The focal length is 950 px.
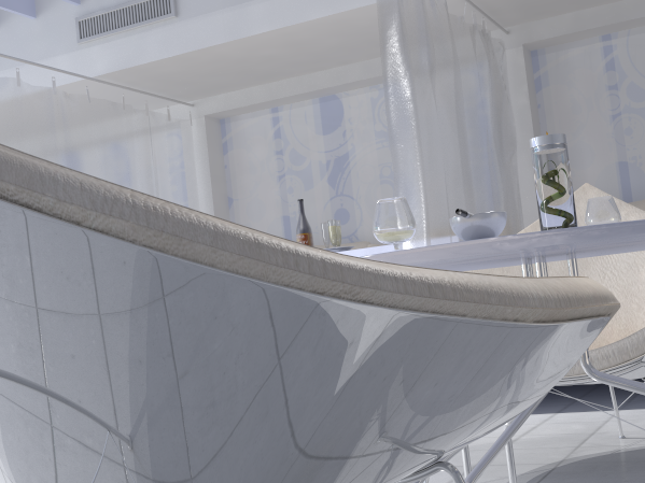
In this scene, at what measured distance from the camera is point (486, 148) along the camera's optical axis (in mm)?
4757

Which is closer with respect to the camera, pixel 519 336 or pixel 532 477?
pixel 519 336

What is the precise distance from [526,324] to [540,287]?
51mm

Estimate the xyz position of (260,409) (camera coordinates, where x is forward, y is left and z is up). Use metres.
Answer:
(0.80, 0.05, -0.14)

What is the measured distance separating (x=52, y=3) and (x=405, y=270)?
5.51 m

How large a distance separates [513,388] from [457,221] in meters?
0.42

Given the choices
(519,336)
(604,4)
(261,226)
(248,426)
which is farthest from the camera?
(261,226)

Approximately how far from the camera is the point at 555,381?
3.50 feet

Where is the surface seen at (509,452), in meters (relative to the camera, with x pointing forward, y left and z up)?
(1.92, -0.38, -0.42)

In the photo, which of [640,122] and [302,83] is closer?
[640,122]

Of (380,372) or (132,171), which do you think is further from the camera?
(132,171)

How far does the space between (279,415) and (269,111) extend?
5817 millimetres

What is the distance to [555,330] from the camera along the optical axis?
36.5 inches

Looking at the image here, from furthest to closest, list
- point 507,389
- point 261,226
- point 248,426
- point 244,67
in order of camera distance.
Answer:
point 261,226 > point 244,67 > point 507,389 > point 248,426

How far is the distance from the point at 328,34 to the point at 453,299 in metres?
4.71

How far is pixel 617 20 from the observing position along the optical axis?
5.34 meters

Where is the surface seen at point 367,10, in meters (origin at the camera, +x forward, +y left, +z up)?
(4.99, -0.24, 1.21)

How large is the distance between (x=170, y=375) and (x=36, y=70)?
5.47m

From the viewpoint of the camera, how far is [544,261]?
1.65 m

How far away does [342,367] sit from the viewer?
2.60ft

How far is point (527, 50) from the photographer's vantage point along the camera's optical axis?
5.66 m

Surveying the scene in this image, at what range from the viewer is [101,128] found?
562 cm

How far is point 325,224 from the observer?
500 centimetres
